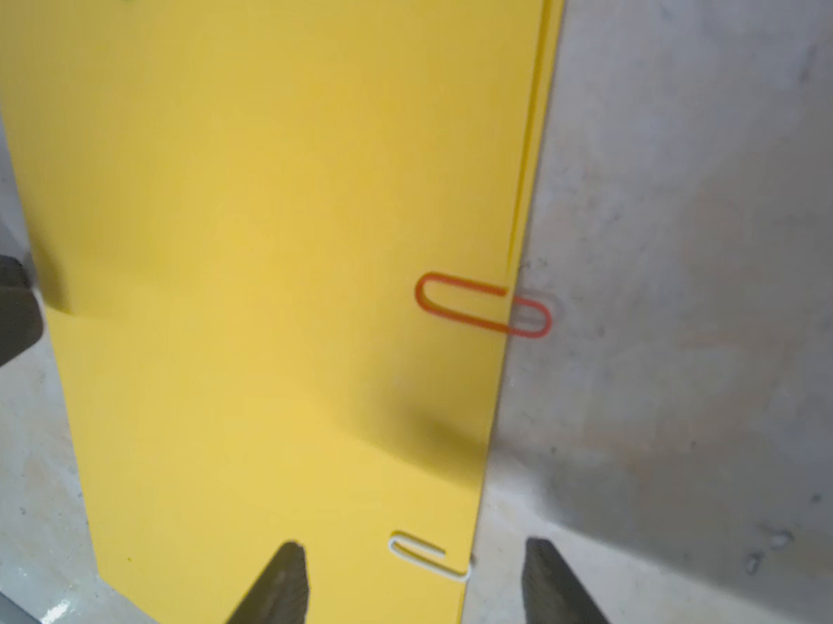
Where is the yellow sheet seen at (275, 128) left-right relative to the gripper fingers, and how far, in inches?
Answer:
left: 1.2 in
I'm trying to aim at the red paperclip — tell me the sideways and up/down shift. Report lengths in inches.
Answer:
right: 0.1 in / up: 1.6 in
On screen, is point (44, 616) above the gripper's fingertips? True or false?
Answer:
false
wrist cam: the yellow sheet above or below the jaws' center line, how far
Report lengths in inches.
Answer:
up: 2.8 in
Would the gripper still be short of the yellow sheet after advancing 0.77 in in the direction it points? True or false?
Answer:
true
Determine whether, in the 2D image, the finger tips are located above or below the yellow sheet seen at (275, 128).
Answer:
below
